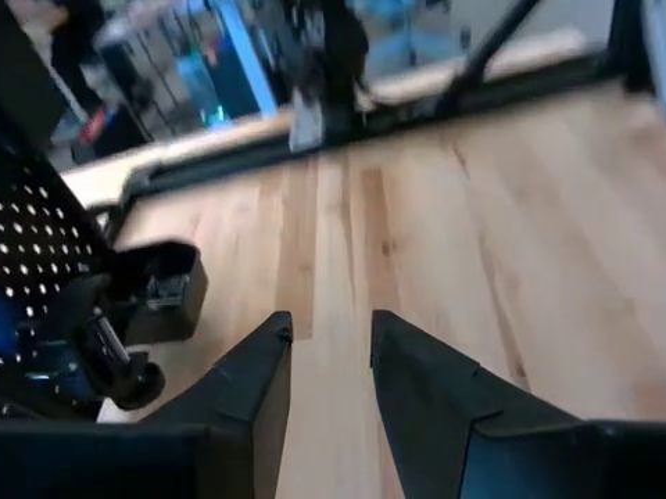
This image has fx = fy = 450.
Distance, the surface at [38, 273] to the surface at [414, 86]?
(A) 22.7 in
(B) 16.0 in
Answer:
(A)
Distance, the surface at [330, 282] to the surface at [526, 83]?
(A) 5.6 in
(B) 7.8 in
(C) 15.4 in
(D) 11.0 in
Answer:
(C)
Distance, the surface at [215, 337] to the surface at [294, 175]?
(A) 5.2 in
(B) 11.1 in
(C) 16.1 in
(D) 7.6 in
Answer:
(B)
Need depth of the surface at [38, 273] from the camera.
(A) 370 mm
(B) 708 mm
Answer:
(A)
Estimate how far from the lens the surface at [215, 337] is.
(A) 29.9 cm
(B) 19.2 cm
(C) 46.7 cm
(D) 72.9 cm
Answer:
(C)
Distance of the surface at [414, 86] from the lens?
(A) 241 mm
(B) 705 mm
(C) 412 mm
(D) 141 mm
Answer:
(B)
